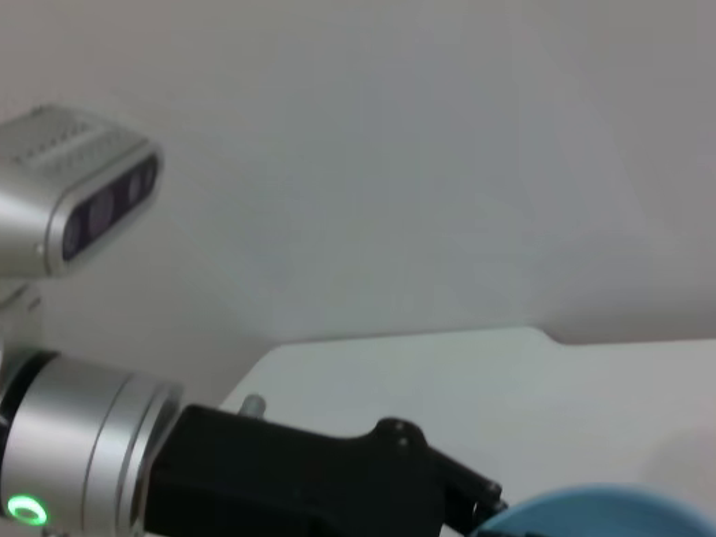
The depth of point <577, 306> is 60.1 centimetres.
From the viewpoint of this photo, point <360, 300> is 72.1 centimetres away.
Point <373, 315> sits 72.8 centimetres from the camera.
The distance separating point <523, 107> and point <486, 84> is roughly 2.7 centimetres.
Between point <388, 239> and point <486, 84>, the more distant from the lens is point <388, 239>.
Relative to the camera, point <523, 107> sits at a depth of 51.2 centimetres.
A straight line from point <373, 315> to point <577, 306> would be 19.3 centimetres long.
